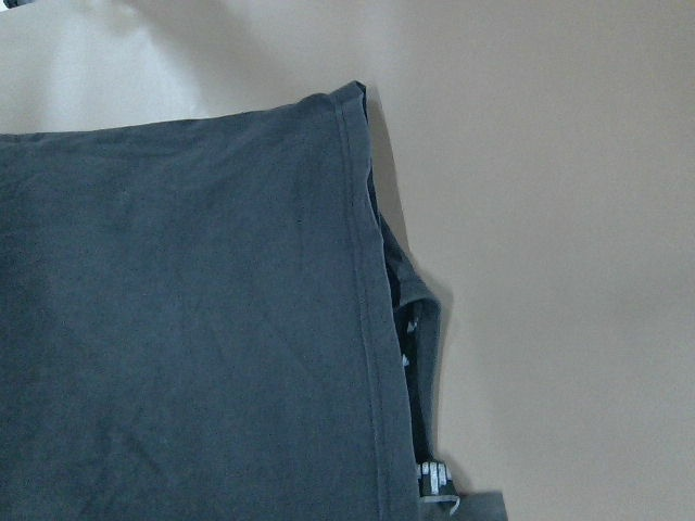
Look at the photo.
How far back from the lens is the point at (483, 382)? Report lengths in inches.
11.5in.
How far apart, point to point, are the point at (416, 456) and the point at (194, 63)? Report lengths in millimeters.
342mm.
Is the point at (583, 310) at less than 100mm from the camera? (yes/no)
No.
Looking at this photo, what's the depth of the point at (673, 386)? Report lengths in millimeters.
272mm.
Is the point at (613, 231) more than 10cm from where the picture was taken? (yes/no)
Yes.
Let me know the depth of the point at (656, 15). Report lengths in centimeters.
34.8cm.
